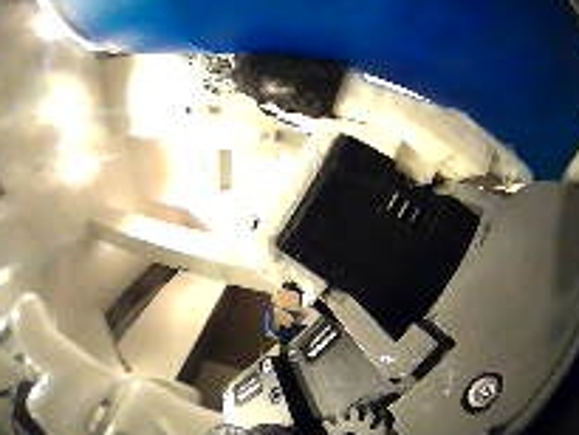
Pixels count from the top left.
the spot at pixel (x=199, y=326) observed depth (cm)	336.1
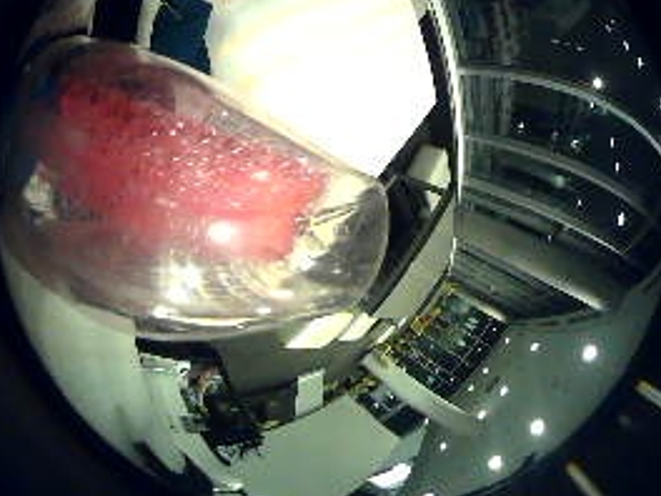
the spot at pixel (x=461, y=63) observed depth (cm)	86.3
